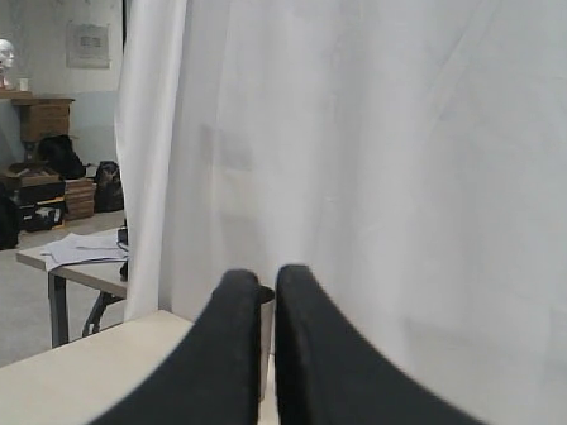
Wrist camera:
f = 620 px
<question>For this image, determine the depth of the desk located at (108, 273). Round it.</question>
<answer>138cm.</answer>
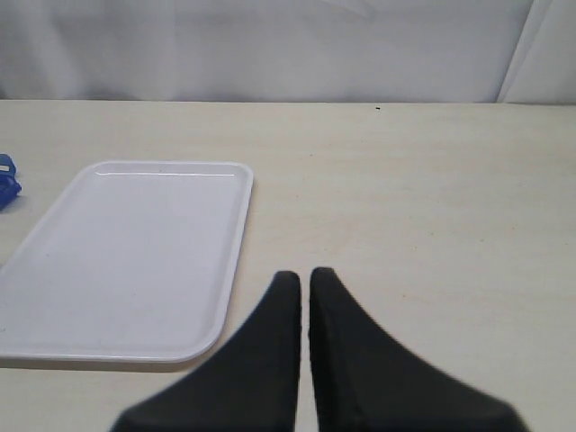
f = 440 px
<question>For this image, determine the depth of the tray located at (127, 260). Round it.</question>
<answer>41cm.</answer>
